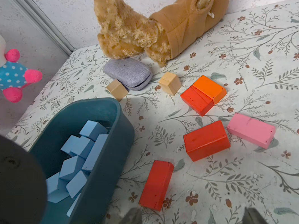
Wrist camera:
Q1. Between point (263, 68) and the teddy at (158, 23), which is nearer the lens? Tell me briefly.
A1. Looks like point (263, 68).

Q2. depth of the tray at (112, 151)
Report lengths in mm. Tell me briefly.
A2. Somewhere near 297 millimeters.

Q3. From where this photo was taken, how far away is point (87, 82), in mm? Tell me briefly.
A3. The depth is 581 millimeters.

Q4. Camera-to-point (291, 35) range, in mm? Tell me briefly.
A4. Looks like 311 millimeters.

